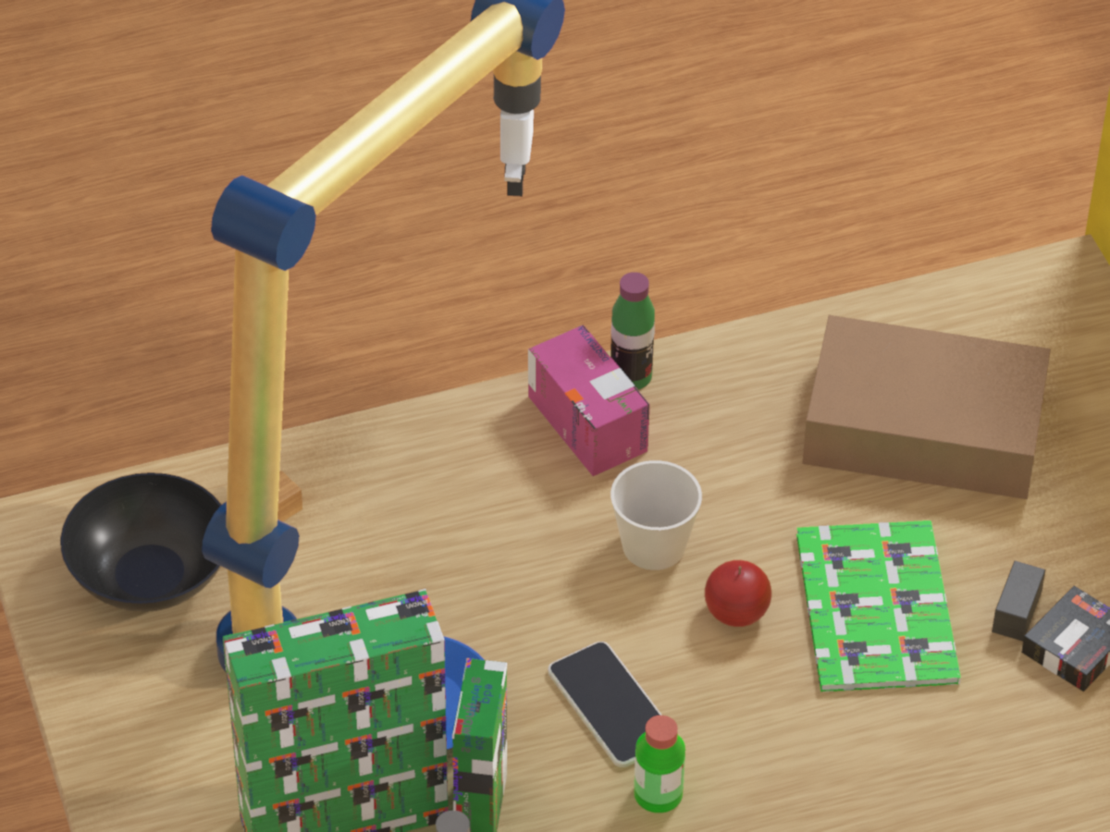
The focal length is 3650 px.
what depth is the block at (1018, 600) at
Maybe 11.8 feet.
Please verify whether the lens is less than 20 feet from the cup at (655, 512). (yes/no)
yes
If you measured straight from the spot at pixel (182, 548) to the box at (588, 400) with a ruler, what would you get?
My estimate is 1.4 feet.
How much distance separates the camera from the phone at (605, 699)?
I'd say 11.7 feet.
What's the distance from my viewpoint to the box at (588, 400)?
12.2 feet.
